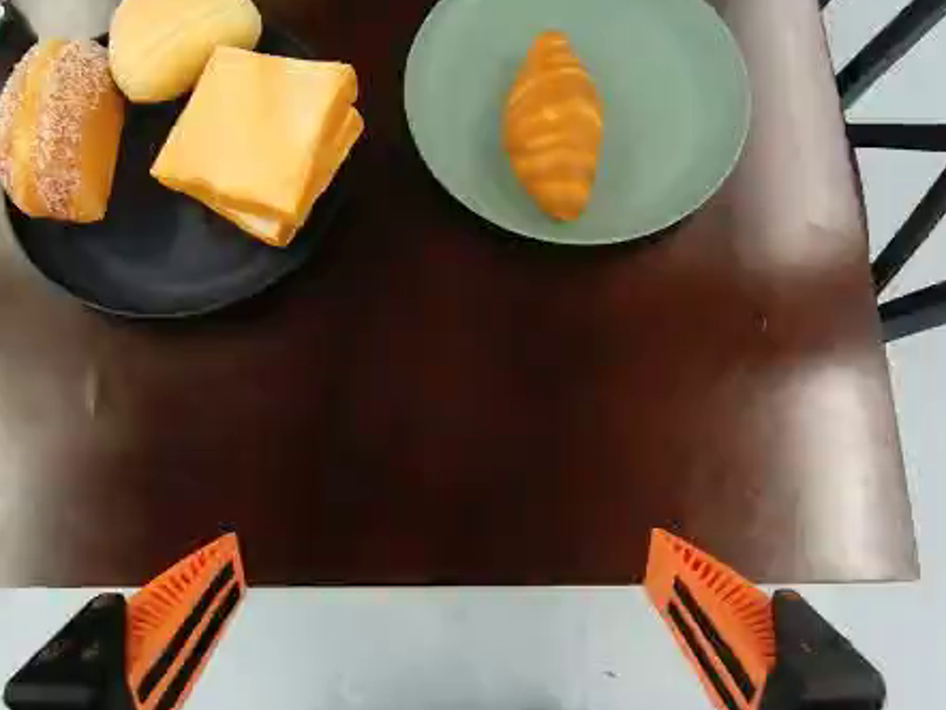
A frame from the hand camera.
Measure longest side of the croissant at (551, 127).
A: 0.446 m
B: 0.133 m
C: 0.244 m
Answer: B
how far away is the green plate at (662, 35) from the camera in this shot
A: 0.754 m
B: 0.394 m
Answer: B
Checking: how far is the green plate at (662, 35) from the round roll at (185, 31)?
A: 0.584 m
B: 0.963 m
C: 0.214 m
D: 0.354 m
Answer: D
